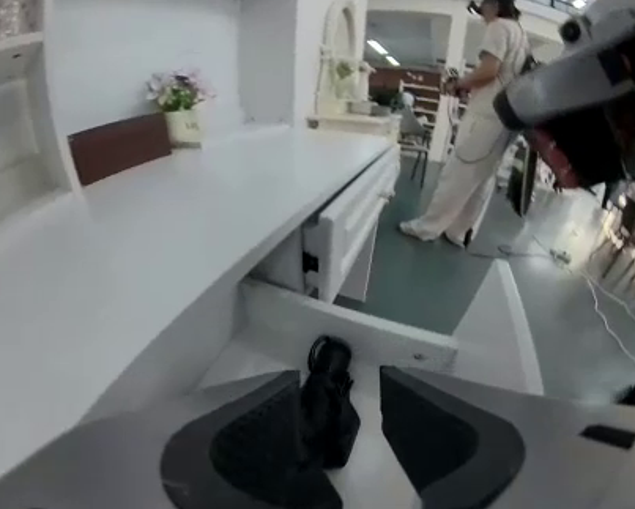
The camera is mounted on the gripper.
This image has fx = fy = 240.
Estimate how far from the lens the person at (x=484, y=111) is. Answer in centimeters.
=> Somewhere near 91.5 centimeters.
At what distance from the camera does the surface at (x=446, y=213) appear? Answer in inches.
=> It's roughly 54.3 inches from the lens.
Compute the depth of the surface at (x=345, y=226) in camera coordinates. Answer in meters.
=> The depth is 0.318 meters.
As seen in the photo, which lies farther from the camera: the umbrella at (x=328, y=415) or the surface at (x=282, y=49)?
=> The surface at (x=282, y=49) is further.
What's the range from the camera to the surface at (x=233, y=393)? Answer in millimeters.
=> That's 74 millimeters.
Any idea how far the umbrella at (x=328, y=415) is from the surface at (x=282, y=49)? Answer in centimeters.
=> Around 97.6 centimeters.
